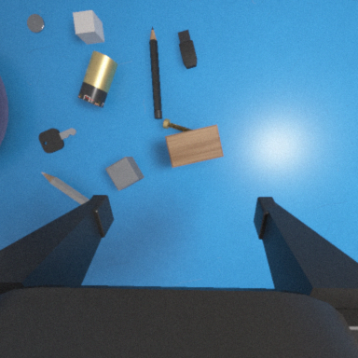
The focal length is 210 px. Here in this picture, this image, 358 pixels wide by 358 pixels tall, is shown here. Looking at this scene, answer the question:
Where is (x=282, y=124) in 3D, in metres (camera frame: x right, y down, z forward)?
(0.117, -0.060, 0.228)

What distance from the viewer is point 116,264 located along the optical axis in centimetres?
27.3

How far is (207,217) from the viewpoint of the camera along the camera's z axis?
0.25m

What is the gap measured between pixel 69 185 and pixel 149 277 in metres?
0.15

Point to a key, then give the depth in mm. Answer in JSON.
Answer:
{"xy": [54, 139], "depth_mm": 264}

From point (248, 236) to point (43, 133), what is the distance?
0.886 feet

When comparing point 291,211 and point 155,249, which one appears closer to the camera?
point 291,211

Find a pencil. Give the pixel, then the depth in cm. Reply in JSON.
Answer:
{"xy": [155, 75], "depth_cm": 23.5}

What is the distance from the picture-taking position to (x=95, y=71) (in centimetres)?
22.6

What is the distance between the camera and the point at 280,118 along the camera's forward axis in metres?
0.23

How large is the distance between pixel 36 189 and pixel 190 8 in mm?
275

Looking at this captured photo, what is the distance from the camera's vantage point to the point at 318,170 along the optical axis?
22.7cm

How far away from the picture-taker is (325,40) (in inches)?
8.41

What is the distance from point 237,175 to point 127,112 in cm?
14.5

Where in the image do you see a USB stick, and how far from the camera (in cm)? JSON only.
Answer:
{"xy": [187, 49], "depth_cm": 22.8}

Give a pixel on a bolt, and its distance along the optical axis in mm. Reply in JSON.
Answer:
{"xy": [174, 126], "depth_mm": 238}

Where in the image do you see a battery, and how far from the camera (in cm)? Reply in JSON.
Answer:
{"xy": [98, 79], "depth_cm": 22.8}

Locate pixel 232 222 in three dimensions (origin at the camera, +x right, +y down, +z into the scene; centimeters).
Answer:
(6.4, 5.2, 24.7)

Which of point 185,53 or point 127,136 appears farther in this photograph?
point 127,136

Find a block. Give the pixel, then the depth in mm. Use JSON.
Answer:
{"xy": [194, 146], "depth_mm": 198}

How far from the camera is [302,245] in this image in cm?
7.6

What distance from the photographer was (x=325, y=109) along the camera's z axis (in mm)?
220
